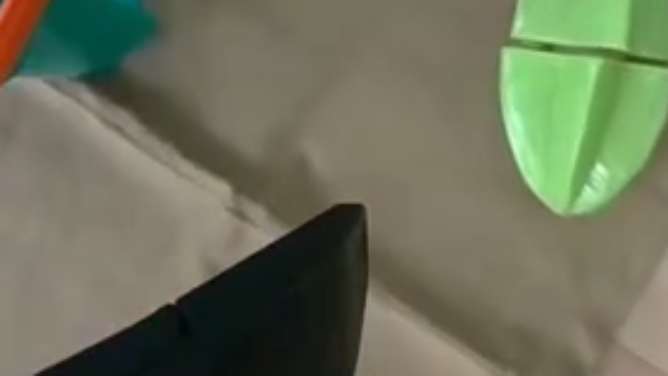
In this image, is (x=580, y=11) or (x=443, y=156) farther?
(x=443, y=156)

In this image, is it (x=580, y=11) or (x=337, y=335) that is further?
(x=580, y=11)

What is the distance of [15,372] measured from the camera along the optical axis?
27.9 centimetres

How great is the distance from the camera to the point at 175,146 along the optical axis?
0.888 ft

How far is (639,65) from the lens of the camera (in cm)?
20.2

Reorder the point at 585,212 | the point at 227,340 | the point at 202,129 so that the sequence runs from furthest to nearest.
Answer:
1. the point at 202,129
2. the point at 585,212
3. the point at 227,340

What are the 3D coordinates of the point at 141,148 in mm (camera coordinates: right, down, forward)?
(-59, -13, 274)

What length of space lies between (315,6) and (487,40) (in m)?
0.06

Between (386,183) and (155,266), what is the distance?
77 millimetres

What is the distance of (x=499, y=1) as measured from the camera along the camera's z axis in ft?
0.81

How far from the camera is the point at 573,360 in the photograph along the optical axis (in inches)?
9.21

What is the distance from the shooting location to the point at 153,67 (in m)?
0.28

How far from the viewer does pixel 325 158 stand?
25.8 centimetres

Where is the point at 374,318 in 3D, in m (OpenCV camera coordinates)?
(0.013, 0.039, 0.250)

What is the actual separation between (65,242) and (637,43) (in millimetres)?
189

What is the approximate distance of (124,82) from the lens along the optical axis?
0.28 meters

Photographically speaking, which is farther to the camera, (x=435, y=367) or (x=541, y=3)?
(x=435, y=367)

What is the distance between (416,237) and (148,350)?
0.18 meters

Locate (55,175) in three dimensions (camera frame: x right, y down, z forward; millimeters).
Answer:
(-87, -5, 281)

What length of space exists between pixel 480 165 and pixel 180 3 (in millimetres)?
113

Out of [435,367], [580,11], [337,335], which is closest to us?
[337,335]

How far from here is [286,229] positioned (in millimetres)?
259
